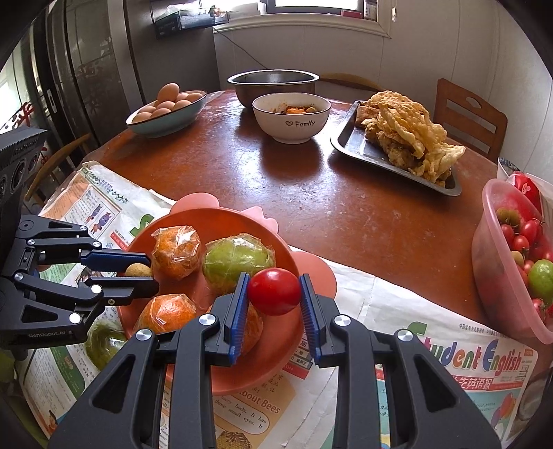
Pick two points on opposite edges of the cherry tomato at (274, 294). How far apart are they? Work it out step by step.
Physical size ≈ 2.6 cm
Opposite edges: (274, 267), (274, 316)
Size in pixels = 316 - 267 = 49 px
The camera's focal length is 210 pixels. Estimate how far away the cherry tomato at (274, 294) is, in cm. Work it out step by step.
Depth = focal length · physical size / size in pixels = 210 · 2.6 / 49 = 11.1 cm
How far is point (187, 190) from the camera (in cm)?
23.9
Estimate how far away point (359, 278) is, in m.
0.158
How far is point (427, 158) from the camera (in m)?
0.223
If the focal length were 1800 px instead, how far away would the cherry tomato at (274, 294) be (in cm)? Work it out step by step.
Depth = focal length · physical size / size in pixels = 1800 · 2.6 / 49 = 95.5 cm
